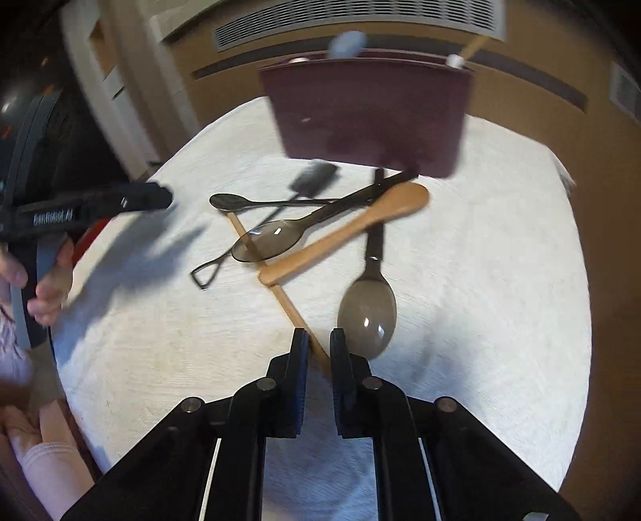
Is it point (291, 103) or point (297, 259) that's closer to the camera?
Answer:
point (297, 259)
How far off is the thin wooden stick at (280, 292) from whoever took this picture? Roughly is fine.
Answer:
0.15 m
For point (506, 135) and point (410, 355), how much farther from the camera is the first? Roughly is fine.
Answer:
0.12 m
the wooden spoon at (353, 228) further than 0.095 m from cam
Yes or no?
Answer:
yes
nearer the camera? point (112, 228) or point (523, 195)
Answer:
point (523, 195)
